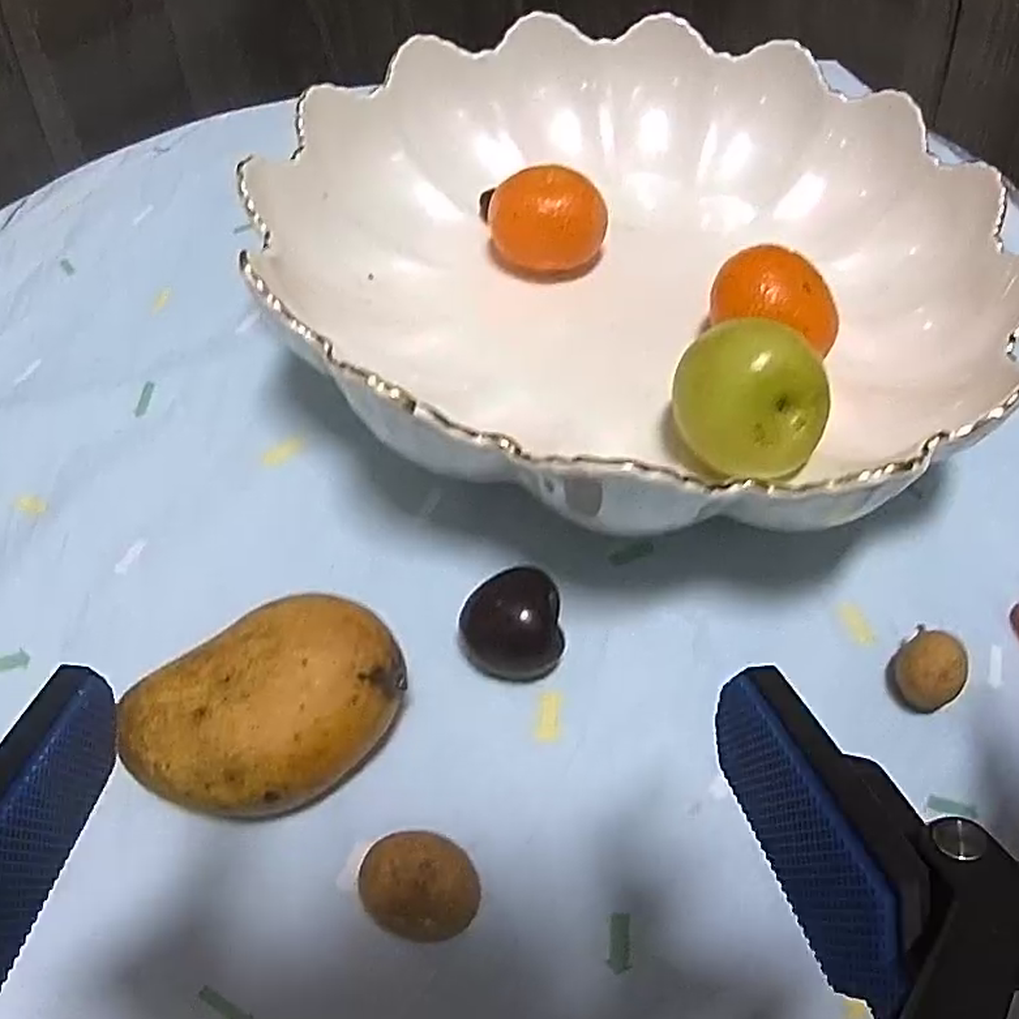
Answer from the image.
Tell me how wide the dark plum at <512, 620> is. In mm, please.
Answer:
about 26 millimeters
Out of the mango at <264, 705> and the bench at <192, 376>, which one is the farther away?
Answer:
the bench
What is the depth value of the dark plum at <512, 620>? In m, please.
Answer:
about 0.200 meters
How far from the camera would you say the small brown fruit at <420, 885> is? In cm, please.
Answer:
about 15.5 centimeters
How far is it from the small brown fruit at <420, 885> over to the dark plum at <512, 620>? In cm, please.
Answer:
about 7.2 centimeters
